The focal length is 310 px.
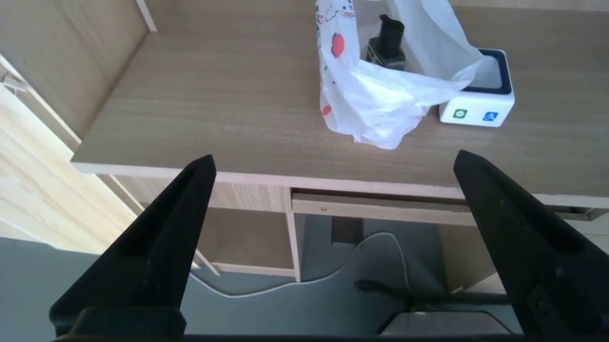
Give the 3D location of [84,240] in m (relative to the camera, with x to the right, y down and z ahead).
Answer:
(-0.625, 0.191, 0.919)

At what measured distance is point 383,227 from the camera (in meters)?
1.14

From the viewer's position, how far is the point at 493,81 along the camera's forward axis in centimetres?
46.0

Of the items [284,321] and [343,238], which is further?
[343,238]

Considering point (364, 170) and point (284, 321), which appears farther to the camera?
point (284, 321)

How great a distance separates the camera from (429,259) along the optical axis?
1060 mm

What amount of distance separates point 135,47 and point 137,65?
0.06 m

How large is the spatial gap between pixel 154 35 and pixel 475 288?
1015mm

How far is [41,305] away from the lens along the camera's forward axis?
102.9 centimetres

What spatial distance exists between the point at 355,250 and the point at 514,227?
1.02 m

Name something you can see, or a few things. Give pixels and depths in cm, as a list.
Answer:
- drawer (382, 205): 51.3 cm
- bag (382, 95): 34.9 cm

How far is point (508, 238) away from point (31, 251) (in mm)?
1476

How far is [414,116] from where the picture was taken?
0.38 m

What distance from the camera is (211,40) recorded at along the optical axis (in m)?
0.61

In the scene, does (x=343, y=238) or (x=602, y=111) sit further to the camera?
(x=343, y=238)

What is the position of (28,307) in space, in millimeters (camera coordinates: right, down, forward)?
(-872, 427, 1023)

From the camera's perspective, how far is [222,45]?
0.61m

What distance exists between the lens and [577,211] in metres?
0.51
